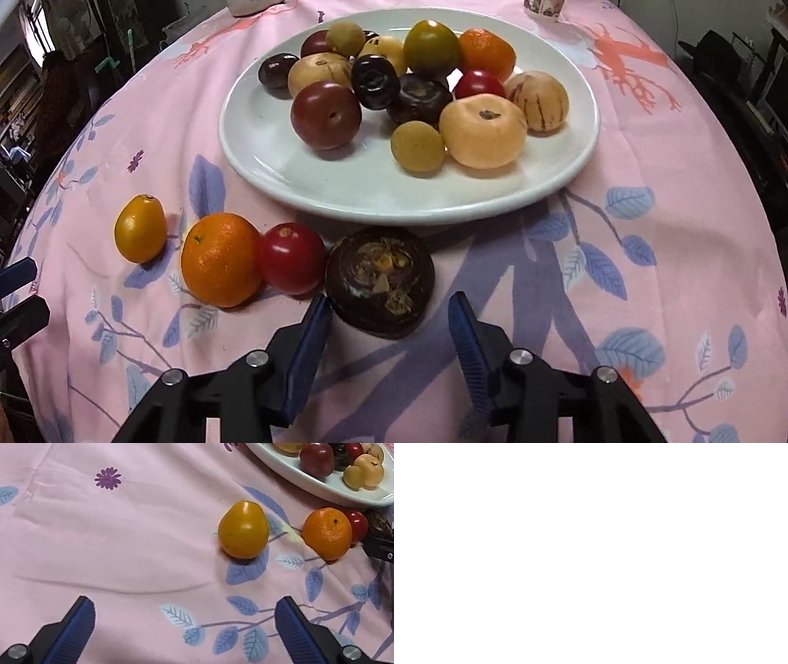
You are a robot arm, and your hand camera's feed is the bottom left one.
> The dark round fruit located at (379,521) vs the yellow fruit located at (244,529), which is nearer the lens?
the yellow fruit
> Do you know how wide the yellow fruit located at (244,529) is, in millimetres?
38 mm
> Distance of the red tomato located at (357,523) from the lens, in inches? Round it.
8 in
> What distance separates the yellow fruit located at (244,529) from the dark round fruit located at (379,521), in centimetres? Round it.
16 cm
